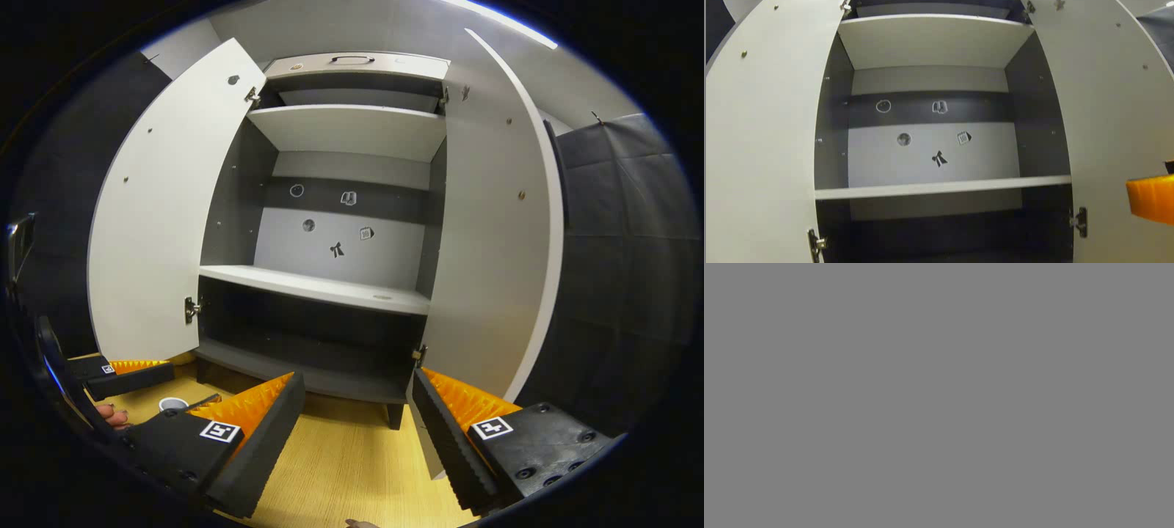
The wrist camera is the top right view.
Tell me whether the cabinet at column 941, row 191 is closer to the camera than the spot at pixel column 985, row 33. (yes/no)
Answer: yes
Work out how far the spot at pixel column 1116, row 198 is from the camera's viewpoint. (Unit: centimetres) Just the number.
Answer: 27.4
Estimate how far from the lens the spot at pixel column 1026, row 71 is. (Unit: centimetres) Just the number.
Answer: 62.1
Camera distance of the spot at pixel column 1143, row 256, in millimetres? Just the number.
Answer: 188
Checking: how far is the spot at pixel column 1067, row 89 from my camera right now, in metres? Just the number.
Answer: 0.425
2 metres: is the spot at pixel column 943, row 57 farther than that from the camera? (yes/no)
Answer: no
